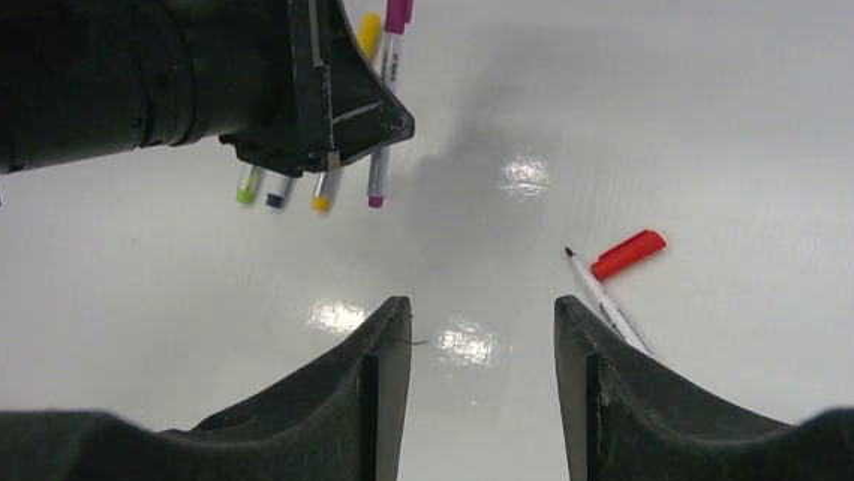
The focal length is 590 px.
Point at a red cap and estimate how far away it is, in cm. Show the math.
Location: (644, 244)
Opposite edges: (592, 272), (659, 236)
Size in the image = √((659 − 592)² + (272 − 236)²) = 76 px
Real size ≈ 4.2 cm
Distance from the camera = focal length × real size ÷ size in the image = 590 × 4.2 ÷ 76 = 32.6 cm
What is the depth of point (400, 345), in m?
0.124
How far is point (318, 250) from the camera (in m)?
0.383
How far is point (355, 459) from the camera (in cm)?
8.4
